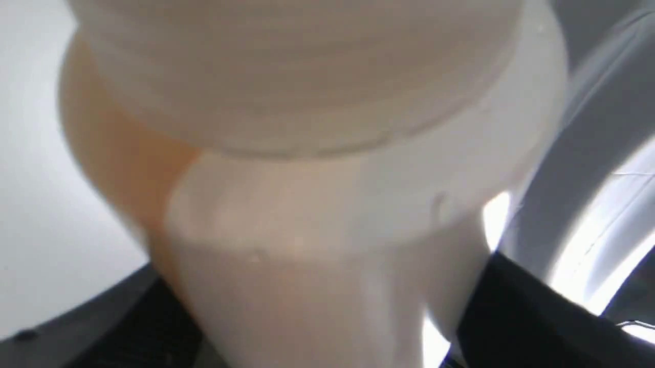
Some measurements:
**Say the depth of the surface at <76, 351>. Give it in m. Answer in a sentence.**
It's 0.064 metres away.

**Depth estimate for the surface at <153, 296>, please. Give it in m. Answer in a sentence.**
It's roughly 0.086 metres from the lens.

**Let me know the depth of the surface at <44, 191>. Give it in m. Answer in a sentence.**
It's about 0.297 metres away.

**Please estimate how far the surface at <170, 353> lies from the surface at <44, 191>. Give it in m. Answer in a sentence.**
That's roughly 0.254 metres.

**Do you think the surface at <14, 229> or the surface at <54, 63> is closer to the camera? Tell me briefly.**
The surface at <54, 63>, I think.

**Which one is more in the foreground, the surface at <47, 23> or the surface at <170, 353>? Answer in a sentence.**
The surface at <170, 353> is the nearer one.

